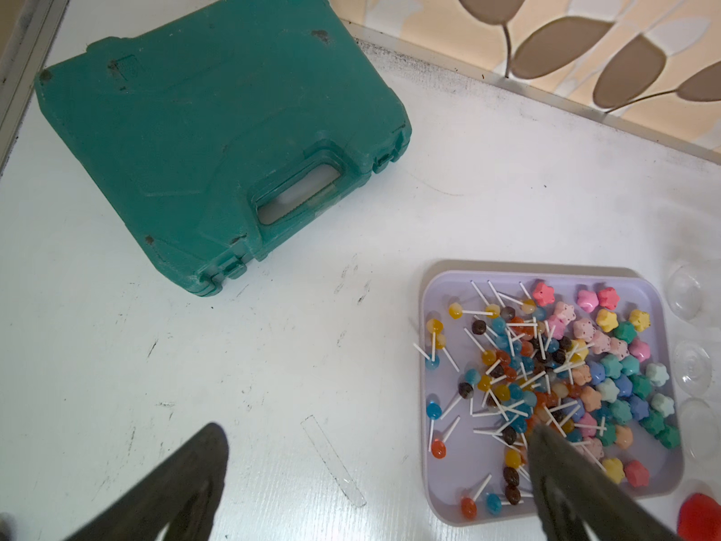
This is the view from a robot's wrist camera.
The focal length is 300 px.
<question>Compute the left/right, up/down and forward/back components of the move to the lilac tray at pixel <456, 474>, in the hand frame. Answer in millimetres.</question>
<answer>75 millimetres right, 209 millimetres down and 114 millimetres forward.</answer>
